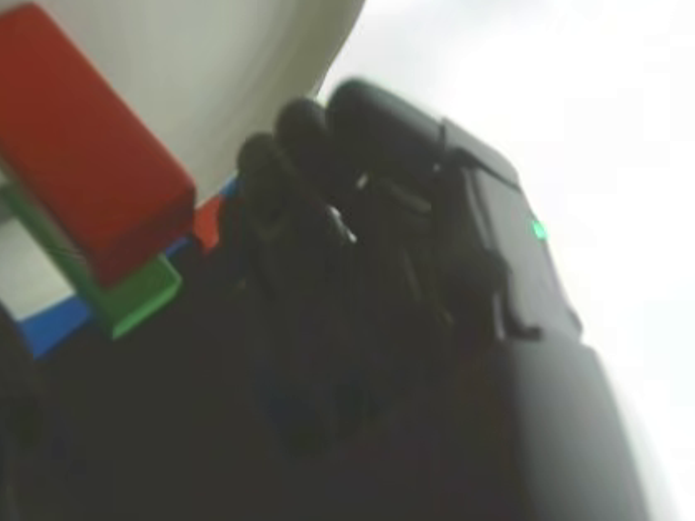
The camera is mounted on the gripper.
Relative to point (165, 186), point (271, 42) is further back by 101 mm.
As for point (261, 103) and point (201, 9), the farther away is point (261, 103).
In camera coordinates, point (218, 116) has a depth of 245 mm.
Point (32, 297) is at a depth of 224 mm.
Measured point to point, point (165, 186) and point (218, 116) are 134 mm apart.
